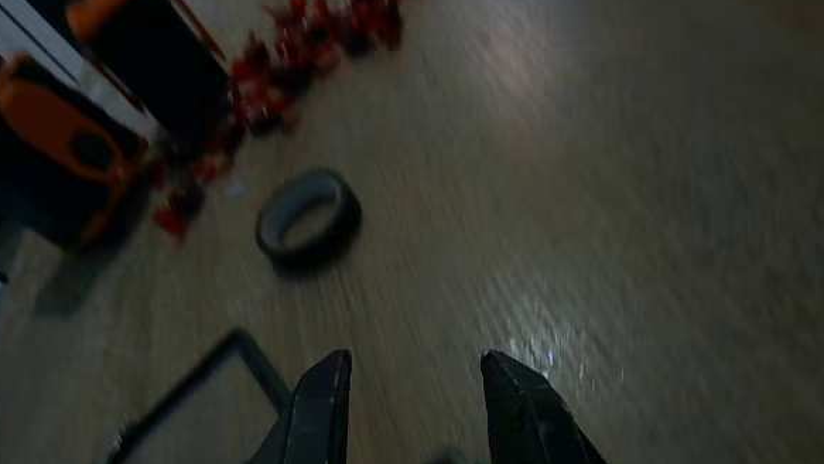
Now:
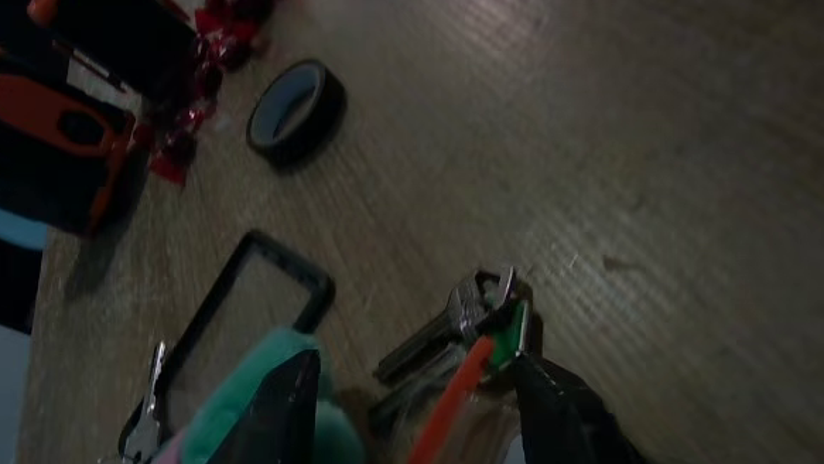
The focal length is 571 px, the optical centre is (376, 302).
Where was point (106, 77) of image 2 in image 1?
[127, 94]
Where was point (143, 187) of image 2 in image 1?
[140, 222]
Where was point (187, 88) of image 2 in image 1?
[208, 136]
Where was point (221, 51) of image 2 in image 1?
[249, 112]
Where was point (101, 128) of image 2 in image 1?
[111, 152]
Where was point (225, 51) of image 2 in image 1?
[254, 116]
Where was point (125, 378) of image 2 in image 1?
[78, 430]
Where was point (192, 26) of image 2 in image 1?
[227, 69]
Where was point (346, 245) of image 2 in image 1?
hidden
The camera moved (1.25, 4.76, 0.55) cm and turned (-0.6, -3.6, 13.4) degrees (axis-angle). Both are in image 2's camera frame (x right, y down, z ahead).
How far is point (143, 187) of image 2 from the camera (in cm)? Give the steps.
Match in image 1: (140, 222)
Lens distortion: small
Without the rotation = (140, 222) rotated by (0.6, 3.6, -13.4) degrees = (168, 269)
Parallax in y = 269 - 187 = 82 px
Pixels from centre = 269 - 302 = -33 px
Depth = (focal length * move down - pixels from centre * move ahead) / parallax = (571 * 4.76 - (-33) * 0.55) / 82 = (2717.96 - (-18.15)) / 82 = 2736.11 / 82 = 33.4 cm
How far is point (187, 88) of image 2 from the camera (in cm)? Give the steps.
Match in image 1: (208, 136)
Lens distortion: small
Without the rotation = (208, 136) rotated by (0.6, 3.6, -13.4) degrees = (212, 171)
Parallax in y = 171 - 88 = 83 px
Pixels from centre = 171 - 302 = -131 px
Depth = (focal length * move down - pixels from centre * move ahead) / parallax = (571 * 4.76 - (-131) * 0.55) / 83 = (2717.96 - (-72.05)) / 83 = 2790.01 / 83 = 33.6 cm
